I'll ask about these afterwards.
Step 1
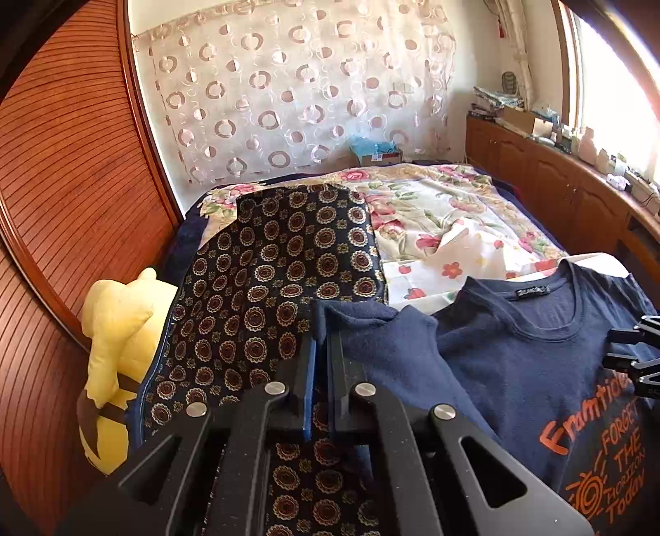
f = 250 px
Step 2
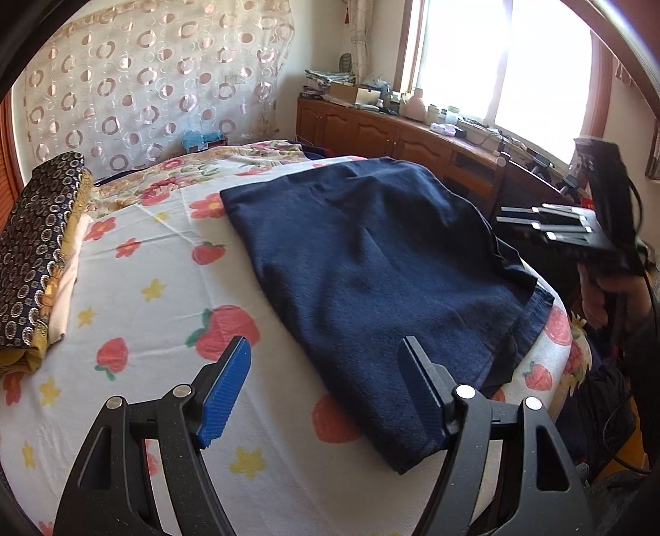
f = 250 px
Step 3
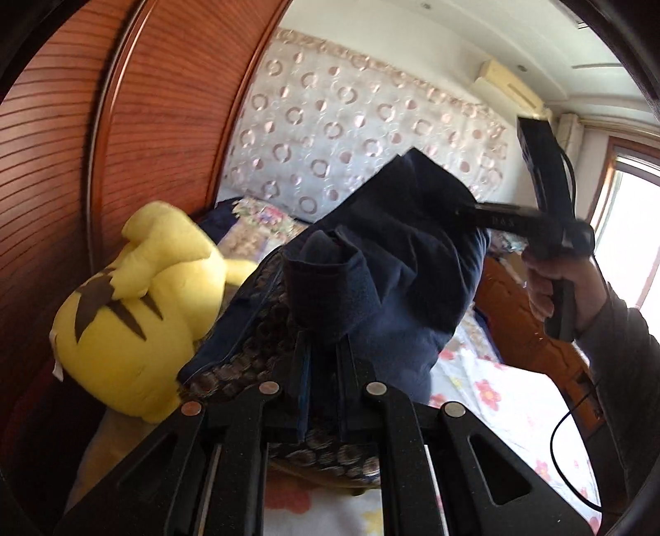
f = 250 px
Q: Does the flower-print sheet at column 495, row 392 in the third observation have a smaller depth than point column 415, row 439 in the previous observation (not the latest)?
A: no
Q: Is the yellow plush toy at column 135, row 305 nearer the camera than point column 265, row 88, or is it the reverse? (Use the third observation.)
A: the yellow plush toy at column 135, row 305
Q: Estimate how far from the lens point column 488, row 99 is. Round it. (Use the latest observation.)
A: 130 cm
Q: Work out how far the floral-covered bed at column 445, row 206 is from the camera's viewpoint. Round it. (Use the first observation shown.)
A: 84 cm
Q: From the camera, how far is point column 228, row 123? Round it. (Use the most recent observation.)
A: 83 cm
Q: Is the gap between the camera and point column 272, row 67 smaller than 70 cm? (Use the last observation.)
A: no
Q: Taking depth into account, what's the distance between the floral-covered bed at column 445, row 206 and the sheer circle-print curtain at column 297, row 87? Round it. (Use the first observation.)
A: 125 cm
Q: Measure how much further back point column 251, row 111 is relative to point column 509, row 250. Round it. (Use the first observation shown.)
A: 88 cm
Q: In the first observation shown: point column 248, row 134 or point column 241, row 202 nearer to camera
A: point column 241, row 202
